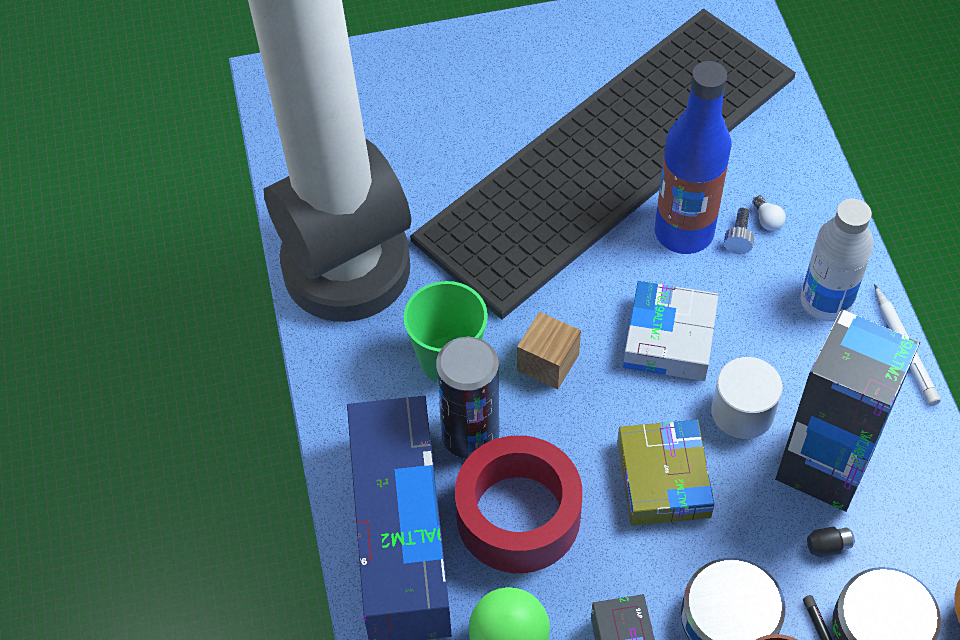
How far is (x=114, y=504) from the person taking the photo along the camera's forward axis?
2259 mm

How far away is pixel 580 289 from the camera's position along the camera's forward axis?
4.965 ft

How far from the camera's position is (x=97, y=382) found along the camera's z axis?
7.777 feet

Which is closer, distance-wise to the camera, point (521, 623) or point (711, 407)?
point (521, 623)

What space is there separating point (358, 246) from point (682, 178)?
30.6 centimetres

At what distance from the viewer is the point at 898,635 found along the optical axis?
4.207ft

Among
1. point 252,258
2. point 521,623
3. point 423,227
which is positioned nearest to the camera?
point 521,623

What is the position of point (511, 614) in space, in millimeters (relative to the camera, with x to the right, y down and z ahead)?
(26, 239, 1263)

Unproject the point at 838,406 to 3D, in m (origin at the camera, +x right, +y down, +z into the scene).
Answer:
(0.290, 0.070, 1.256)

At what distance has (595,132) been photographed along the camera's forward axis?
159.7 cm

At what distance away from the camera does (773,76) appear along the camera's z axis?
1633 millimetres

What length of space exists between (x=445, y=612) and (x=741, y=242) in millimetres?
487

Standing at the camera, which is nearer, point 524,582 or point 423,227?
point 524,582

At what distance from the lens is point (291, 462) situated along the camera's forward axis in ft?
7.519

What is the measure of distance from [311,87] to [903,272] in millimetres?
1442

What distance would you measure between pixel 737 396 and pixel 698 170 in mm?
210

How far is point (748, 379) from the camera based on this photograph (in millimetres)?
1397
